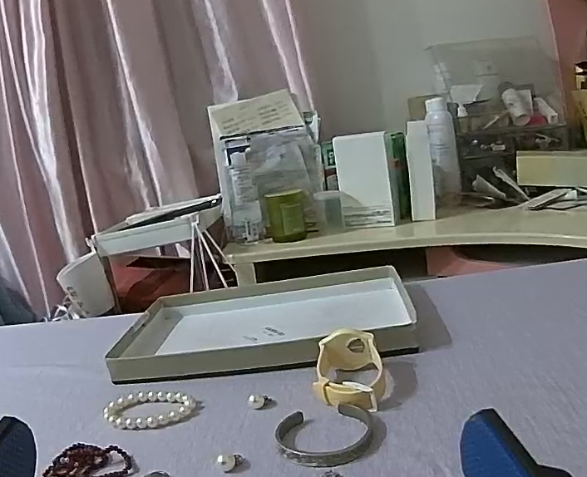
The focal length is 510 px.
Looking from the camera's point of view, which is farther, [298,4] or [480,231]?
[298,4]

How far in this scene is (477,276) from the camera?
60.5 cm

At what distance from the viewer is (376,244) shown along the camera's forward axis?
3.017 feet

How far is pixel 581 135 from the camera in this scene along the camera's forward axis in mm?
1161

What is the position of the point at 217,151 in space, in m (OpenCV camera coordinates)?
(-0.163, -0.190, 1.096)

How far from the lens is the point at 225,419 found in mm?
377

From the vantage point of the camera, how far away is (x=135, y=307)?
971mm

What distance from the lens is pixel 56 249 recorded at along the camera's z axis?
4.340ft

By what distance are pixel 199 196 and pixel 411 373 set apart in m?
0.978

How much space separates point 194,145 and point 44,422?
38.71 inches

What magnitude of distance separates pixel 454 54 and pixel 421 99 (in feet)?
0.514

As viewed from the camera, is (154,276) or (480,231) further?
(154,276)

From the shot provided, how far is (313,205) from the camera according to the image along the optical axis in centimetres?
102.6

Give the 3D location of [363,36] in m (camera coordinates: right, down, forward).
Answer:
(0.189, -0.528, 1.261)

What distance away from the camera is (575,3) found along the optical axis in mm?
1180

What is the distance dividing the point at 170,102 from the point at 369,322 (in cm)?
93.2

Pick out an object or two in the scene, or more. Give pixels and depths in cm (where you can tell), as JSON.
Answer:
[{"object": "cream watch", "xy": [347, 369], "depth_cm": 42.4}, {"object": "shallow grey tray", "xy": [135, 367], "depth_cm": 45.6}, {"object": "white pearl bracelet", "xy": [151, 406]}, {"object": "open metal cuff", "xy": [323, 438], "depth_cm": 33.5}]

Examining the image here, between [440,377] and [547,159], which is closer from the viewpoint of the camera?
[440,377]
